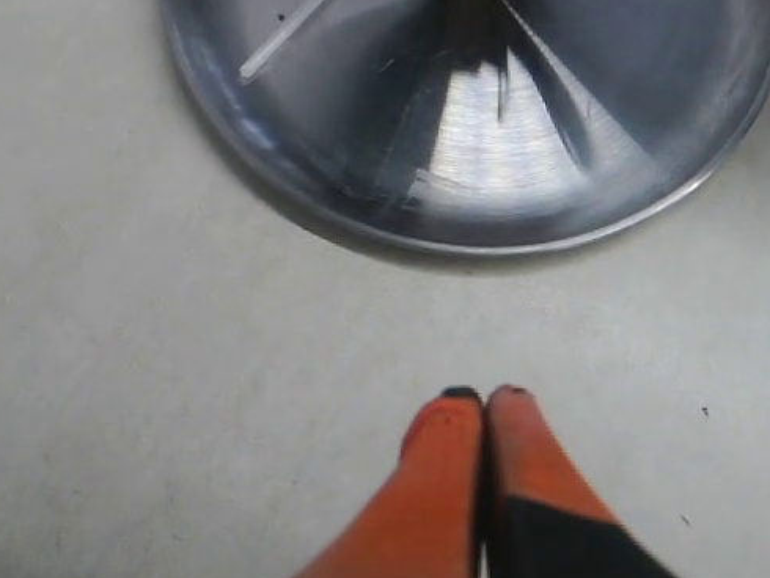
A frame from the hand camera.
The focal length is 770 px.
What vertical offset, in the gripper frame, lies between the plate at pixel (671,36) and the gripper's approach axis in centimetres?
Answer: Shift 4 centimetres up to line up.
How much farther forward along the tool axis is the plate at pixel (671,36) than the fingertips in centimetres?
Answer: That'd be 24 centimetres.
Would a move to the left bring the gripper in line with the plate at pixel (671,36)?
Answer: Nope.
